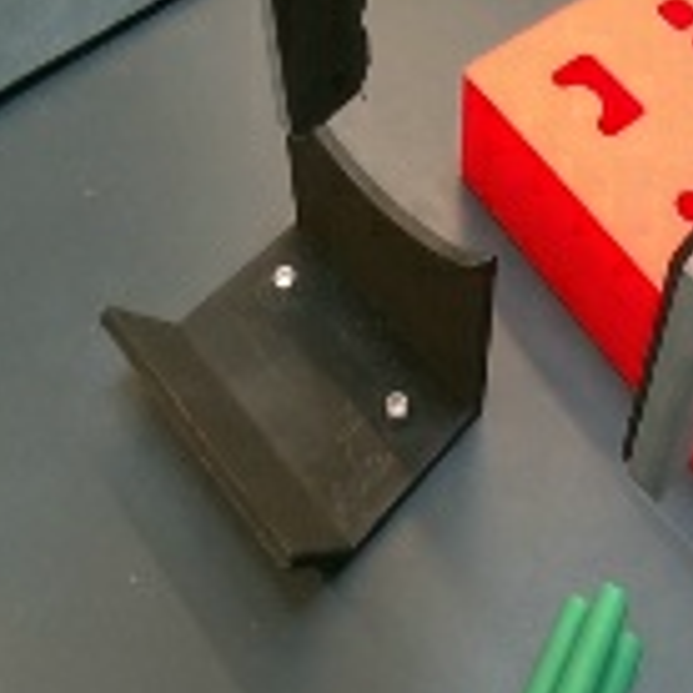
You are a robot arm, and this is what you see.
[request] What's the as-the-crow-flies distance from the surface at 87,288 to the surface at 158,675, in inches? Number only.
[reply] 6.1
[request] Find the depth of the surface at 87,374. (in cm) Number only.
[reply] 36.4
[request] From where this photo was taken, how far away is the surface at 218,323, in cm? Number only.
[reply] 36.3
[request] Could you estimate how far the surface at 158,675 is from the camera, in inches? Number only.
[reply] 11.6
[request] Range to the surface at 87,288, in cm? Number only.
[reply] 38.8
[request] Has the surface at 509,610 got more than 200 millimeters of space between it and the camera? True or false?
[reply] true
